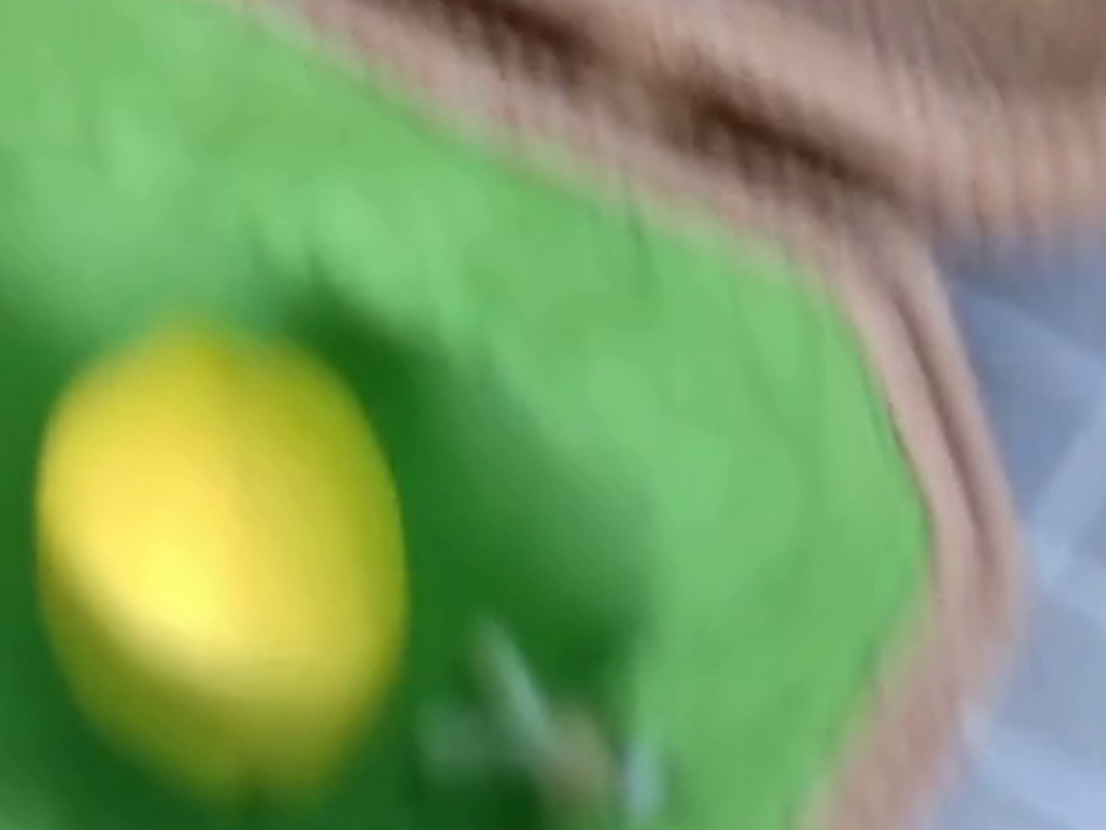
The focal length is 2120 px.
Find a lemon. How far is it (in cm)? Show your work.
Position in the image: (218, 516)
Edges: (222, 330), (222, 800)
Size in pixels = 800 - 330 = 470 px
True size ≈ 8.3 cm
Distance = focal length · true size / size in pixels = 2120 · 8.3 / 470 = 37.4 cm
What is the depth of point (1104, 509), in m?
0.432
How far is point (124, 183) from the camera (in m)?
0.388
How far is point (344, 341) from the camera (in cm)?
39.4
